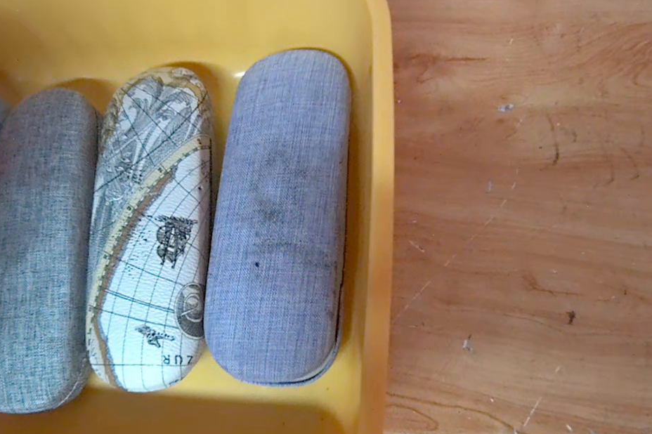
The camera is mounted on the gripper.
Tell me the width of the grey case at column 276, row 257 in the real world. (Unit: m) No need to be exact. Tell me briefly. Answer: The grey case at column 276, row 257 is approximately 0.06 m in width.
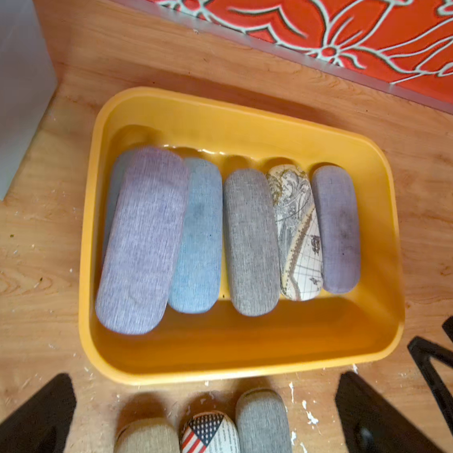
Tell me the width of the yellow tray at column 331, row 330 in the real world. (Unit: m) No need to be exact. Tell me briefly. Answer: The yellow tray at column 331, row 330 is approximately 0.25 m in width.
